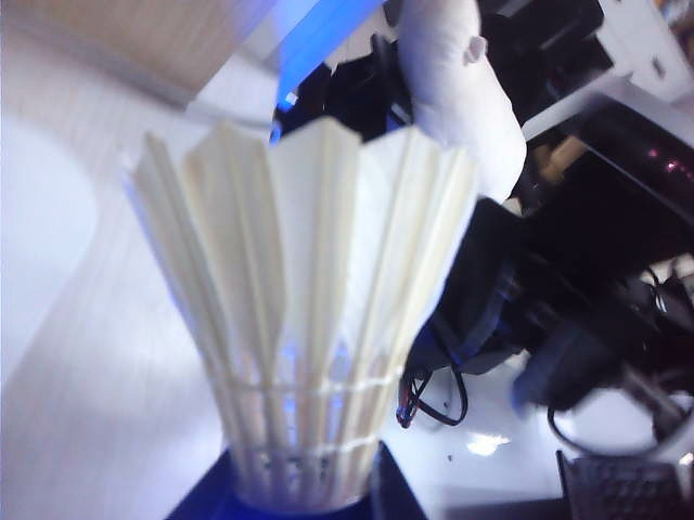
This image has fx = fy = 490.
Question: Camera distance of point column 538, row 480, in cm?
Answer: 56.2cm

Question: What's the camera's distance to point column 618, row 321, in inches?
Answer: 8.5in

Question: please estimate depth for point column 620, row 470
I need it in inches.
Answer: 24.6in

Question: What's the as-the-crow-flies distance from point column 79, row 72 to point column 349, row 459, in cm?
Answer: 37.8cm

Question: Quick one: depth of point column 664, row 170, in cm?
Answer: 20.1cm

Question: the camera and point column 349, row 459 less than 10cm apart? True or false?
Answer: true

